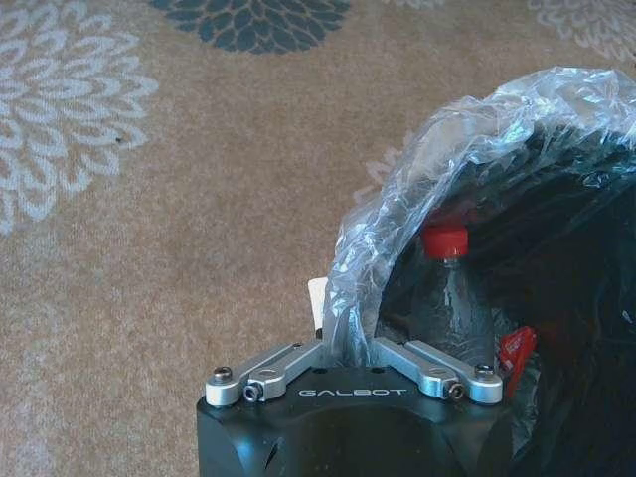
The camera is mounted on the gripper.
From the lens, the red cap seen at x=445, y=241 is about 8.6 inches away.
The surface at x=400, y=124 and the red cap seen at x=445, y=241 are 18.3 inches apart.
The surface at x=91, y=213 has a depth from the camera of 18.8 inches.
